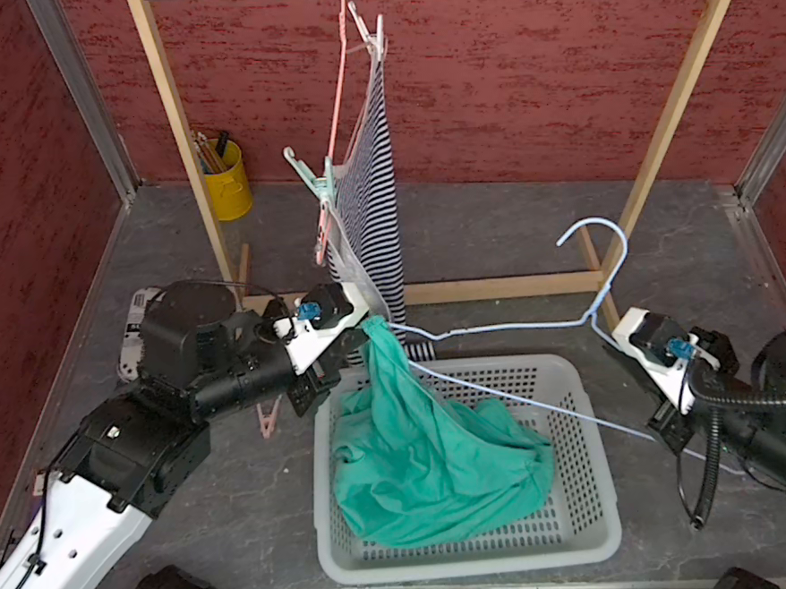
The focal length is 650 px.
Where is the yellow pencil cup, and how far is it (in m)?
(231, 200), 1.123 m
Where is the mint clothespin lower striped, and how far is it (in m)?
(324, 187), 0.607 m
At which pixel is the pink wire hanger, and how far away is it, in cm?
(321, 236), 59.5 cm
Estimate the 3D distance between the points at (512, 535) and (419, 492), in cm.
13.4
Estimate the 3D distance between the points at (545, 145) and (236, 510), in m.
0.79
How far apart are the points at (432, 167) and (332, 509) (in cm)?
67.0
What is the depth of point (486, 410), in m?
0.89
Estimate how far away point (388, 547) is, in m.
0.81
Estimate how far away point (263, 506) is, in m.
0.86
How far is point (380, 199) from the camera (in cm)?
90.5
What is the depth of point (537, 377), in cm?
89.8
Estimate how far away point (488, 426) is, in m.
0.87
